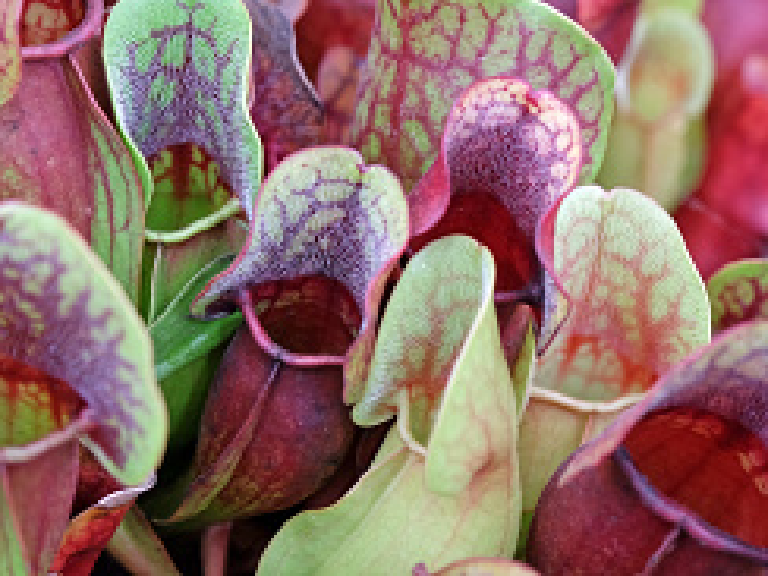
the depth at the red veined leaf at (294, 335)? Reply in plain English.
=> In camera coordinates, the red veined leaf at (294, 335) has a depth of 45.3 cm.
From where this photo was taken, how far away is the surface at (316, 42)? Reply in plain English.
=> The camera sees the surface at (316, 42) at a depth of 52.2 cm.
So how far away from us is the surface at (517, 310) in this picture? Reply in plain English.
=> The distance from the camera to the surface at (517, 310) is 43.2 cm.
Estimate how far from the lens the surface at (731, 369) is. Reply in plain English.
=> Measured from the camera, the surface at (731, 369) is 39.7 cm away.
